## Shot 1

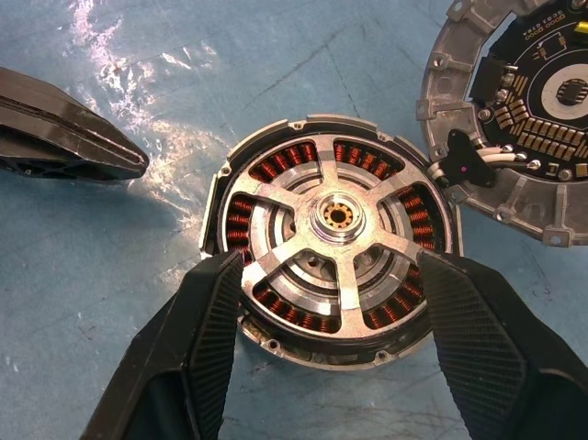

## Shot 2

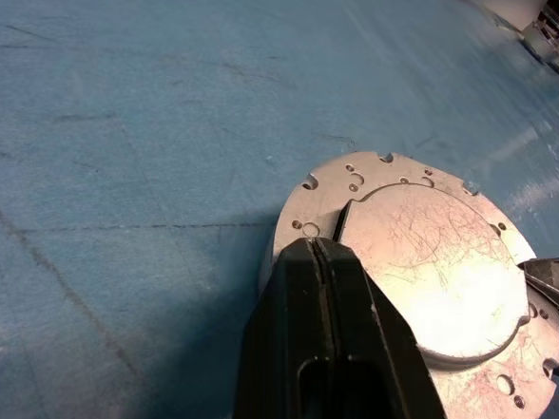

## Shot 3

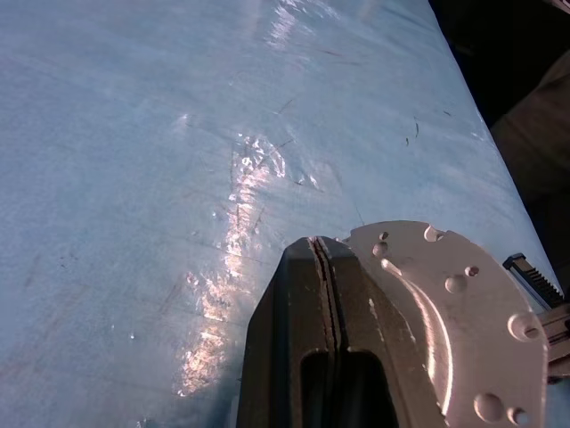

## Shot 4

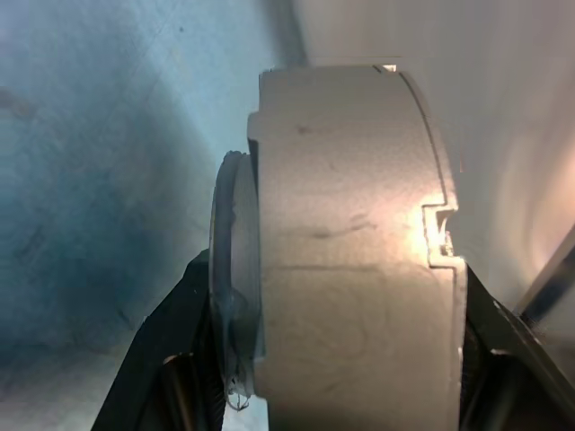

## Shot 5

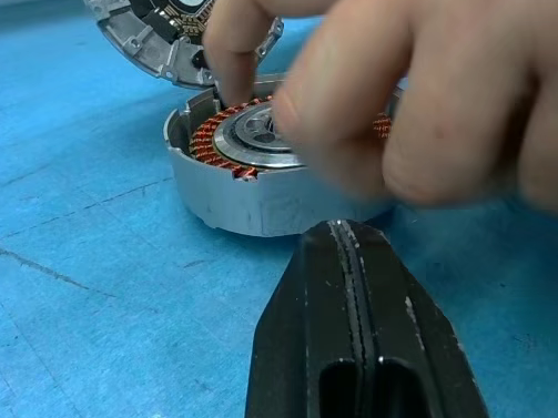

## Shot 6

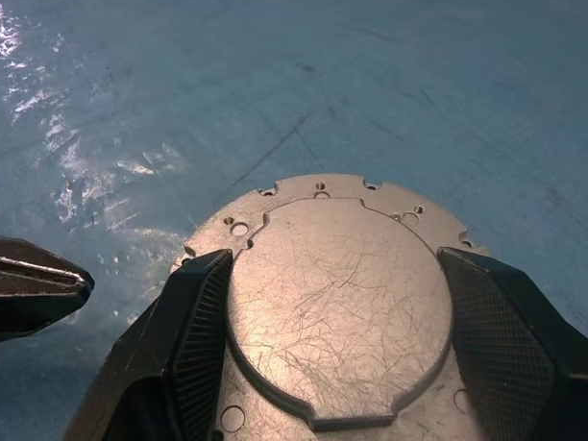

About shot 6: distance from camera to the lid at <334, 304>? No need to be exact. Approx. 4in.
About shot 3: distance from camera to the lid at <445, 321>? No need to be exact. Approx. 4in.
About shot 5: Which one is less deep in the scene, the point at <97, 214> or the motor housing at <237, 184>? The motor housing at <237, 184>.
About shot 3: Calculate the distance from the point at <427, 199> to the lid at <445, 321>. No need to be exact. Approx. 8in.
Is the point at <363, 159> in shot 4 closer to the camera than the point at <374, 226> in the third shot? Yes.
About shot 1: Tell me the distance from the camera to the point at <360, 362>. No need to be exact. Approx. 5in.
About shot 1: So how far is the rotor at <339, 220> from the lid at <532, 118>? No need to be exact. Approx. 3in.
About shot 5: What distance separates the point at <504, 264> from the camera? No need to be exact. Approx. 5in.
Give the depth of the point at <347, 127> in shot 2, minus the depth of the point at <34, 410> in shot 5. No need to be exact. 4in.
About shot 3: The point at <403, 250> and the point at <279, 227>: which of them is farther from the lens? The point at <279, 227>.
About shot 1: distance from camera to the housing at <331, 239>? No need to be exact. Approx. 5in.
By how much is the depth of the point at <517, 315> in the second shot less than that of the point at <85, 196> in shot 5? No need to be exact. 3in.
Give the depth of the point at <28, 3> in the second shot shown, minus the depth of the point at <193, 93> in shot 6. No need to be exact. -3in.
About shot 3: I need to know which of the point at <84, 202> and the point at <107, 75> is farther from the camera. The point at <107, 75>.
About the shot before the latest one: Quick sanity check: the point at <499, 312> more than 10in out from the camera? No.
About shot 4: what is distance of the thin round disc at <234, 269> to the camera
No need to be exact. Approx. 3in.
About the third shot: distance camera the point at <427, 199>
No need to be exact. Approx. 11in.
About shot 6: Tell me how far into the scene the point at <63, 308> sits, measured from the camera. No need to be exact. Approx. 4in.
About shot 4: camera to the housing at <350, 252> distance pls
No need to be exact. Approx. 2in.
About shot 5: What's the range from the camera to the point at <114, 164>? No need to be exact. Approx. 8in.
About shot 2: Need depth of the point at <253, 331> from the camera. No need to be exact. Approx. 3in.
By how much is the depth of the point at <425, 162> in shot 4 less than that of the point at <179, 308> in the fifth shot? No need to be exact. 3in.
